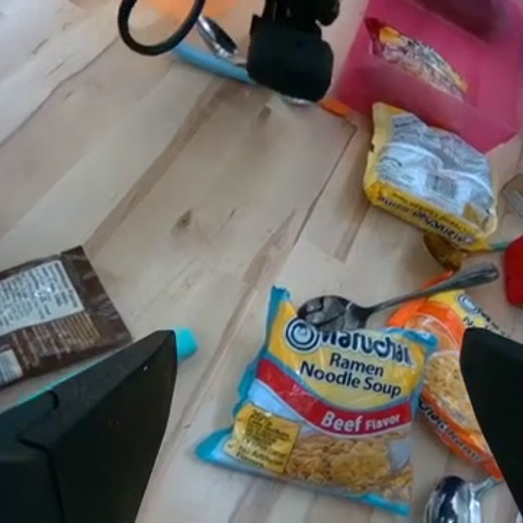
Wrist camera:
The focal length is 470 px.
end effector approach distance the brown packet seen at (0,327) - 0.149 m.
required lateral move for the beef ramen packet seen at (333,400) - Right.
TCP lateral offset to the brown packet seen at (0,327) - Left by 0.174 m.
camera depth of the beef ramen packet seen at (333,400) - 0.279 m.
the beef ramen packet seen at (333,400) vertical misalignment, end effector frame - Down by 0.115 m.
